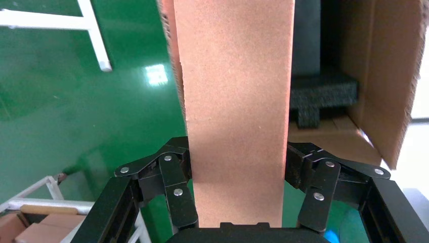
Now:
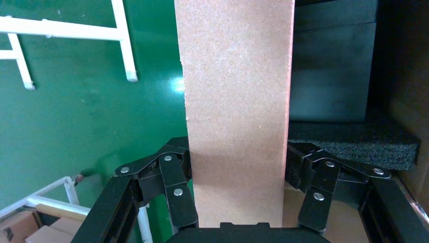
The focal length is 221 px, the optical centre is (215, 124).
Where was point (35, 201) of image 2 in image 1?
[18, 203]
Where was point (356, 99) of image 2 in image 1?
[311, 56]
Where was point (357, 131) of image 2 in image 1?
[313, 81]
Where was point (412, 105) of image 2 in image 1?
[352, 54]
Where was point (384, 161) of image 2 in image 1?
[334, 99]
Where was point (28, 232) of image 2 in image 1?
[16, 233]
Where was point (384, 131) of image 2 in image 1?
[333, 78]
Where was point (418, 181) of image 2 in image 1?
[359, 114]
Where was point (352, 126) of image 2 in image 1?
[310, 78]
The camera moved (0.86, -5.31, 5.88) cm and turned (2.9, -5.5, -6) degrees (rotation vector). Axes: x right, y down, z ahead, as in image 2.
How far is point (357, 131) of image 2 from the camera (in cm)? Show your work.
Same point in image 1: (313, 81)
Lens distortion: small
Without the rotation = (313, 81) rotated by (-2.9, 5.5, 6) degrees = (342, 103)
Shift in y = 103 − 131 = -28 px
Pixels from centre = 103 − 124 = -21 px
Depth = (focal length × move down − pixels from centre × move ahead) ÷ shift = (221 × (-5.31) − (-21) × 5.88) ÷ (-28) = (-1173.51 − (-123.48)) ÷ (-28) = -1050.03 ÷ (-28) = 37.5 cm
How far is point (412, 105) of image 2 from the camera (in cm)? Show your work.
Same point in image 1: (352, 54)
Lens distortion: small
Without the rotation = (352, 54) rotated by (-2.9, 5.5, 6) degrees = (388, 78)
Shift in y = 78 − 105 = -27 px
Pixels from centre = 78 − 124 = -46 px
Depth = (focal length × move down − pixels from centre × move ahead) ÷ shift = (221 × (-5.31) − (-46) × 5.88) ÷ (-27) = (-1173.51 − (-270.48)) ÷ (-27) = -903.03 ÷ (-27) = 33.4 cm
